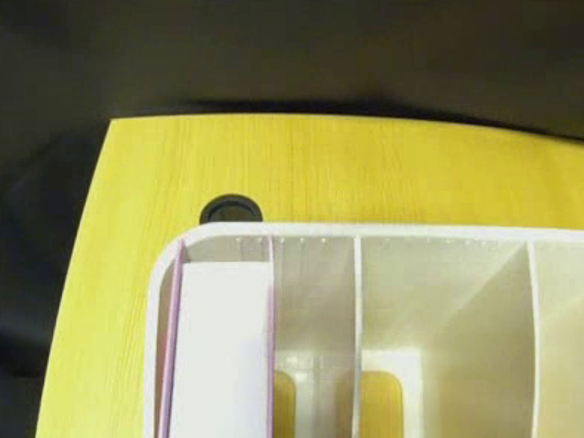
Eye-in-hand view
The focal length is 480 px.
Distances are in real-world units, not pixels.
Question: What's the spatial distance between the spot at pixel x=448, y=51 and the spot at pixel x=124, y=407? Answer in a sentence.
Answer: The spot at pixel x=124, y=407 lies at a distance from the spot at pixel x=448, y=51 of about 42.6cm.

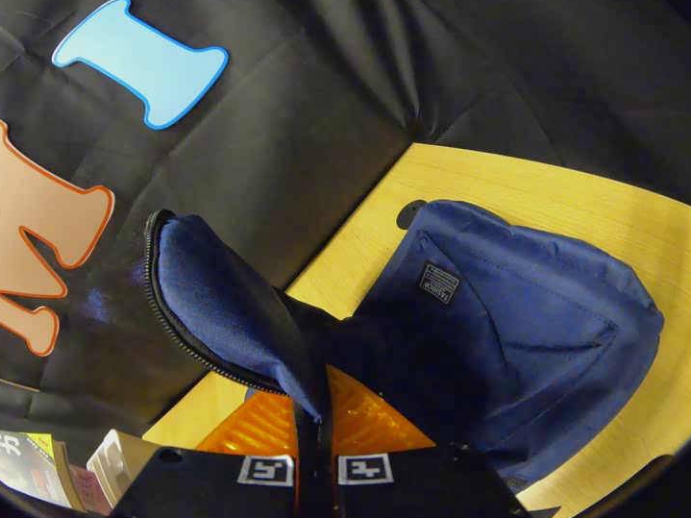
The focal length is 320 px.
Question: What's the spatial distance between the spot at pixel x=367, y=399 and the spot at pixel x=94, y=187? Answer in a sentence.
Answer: The spot at pixel x=94, y=187 lies at a distance from the spot at pixel x=367, y=399 of about 42.7cm.

